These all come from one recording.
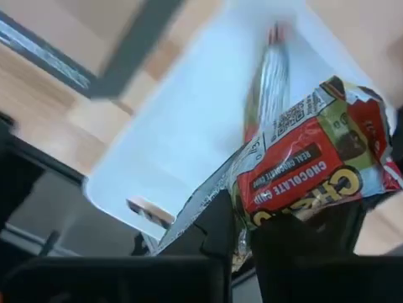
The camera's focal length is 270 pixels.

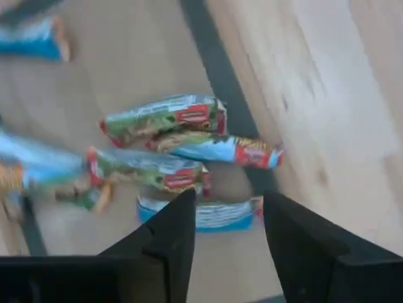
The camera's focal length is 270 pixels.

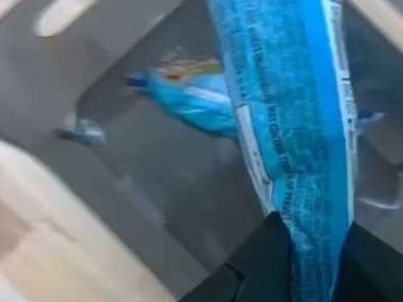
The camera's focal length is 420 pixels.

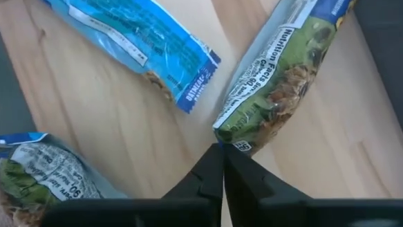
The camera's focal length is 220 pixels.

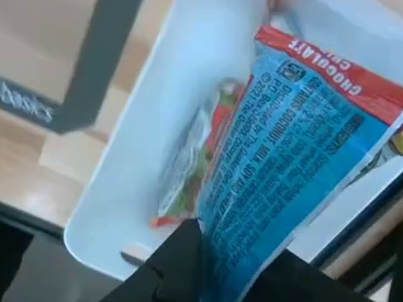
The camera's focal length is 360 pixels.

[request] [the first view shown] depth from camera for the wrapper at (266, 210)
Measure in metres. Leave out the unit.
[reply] 0.082
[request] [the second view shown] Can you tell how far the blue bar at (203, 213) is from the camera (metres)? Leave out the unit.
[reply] 0.252
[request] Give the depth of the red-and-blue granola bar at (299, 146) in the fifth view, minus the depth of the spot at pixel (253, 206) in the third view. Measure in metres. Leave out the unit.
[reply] -0.167
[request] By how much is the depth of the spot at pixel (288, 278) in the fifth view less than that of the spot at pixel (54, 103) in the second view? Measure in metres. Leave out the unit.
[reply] 0.243
